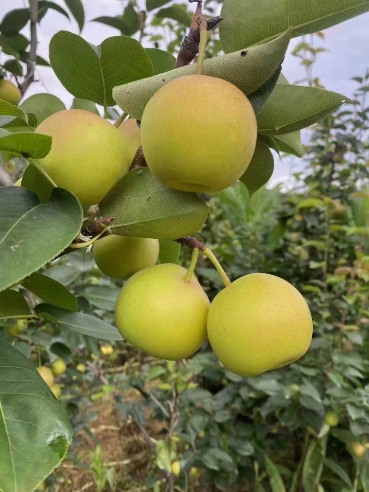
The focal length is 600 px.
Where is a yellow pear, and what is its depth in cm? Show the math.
Pixel: (199, 133)
Edge pixels: (186, 191), (211, 76)
Size in the image = sqrt((211 - 186)^2 + (191 - 76)^2) = 118 px
Actual size ≈ 7.0 cm
Distance from the camera = focal length * actual size / size in the image = 600 * 7.0 / 118 = 35.6 cm
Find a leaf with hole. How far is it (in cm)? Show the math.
Pixel: (152, 208)
Edge pixels: (103, 199), (205, 218)
Size in the image = sqrt((205 - 103)^2 + (218 - 199)^2) = 104 px
Actual size ≈ 7.1 cm
Distance from the camera = focal length * actual size / size in the image = 600 * 7.1 / 104 = 41.0 cm
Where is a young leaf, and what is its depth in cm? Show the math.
Pixel: (219, 67)
Edge pixels: (116, 100), (284, 54)
Size in the image = sqrt((284 - 116)^2 + (100 - 54)^2) = 174 px
Actual size ≈ 11.1 cm
Distance from the camera = focal length * actual size / size in the image = 600 * 11.1 / 174 = 38.3 cm
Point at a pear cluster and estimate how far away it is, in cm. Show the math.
Pixel: (227, 322)
Edge pixels: (116, 306), (311, 331)
Size in the image = sqrt((311 - 116)^2 + (331 - 306)^2) = 197 px
Actual size ≈ 13.9 cm
Distance from the camera = focal length * actual size / size in the image = 600 * 13.9 / 197 = 42.3 cm
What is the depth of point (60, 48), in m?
0.453
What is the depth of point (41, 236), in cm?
35.5
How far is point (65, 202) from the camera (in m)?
0.382
